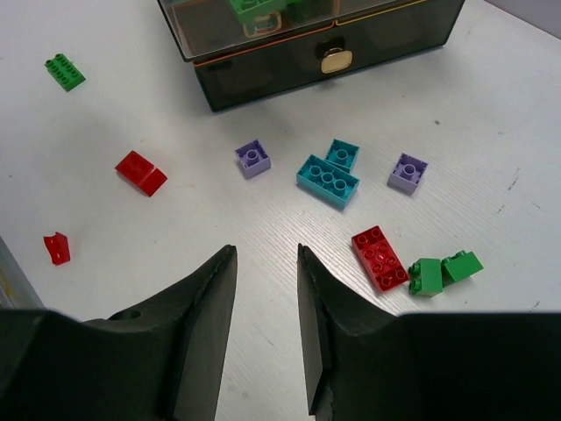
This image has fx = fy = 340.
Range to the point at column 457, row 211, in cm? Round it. Roughly 38 centimetres.
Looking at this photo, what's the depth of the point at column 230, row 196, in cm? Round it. It's about 41 centimetres away.
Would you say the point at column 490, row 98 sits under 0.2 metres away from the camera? No
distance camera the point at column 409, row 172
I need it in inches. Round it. The depth is 15 inches.
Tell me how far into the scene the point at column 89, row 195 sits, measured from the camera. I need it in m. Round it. I'd estimate 0.42 metres.
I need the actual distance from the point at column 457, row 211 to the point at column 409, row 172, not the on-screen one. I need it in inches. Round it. I'd say 3 inches.
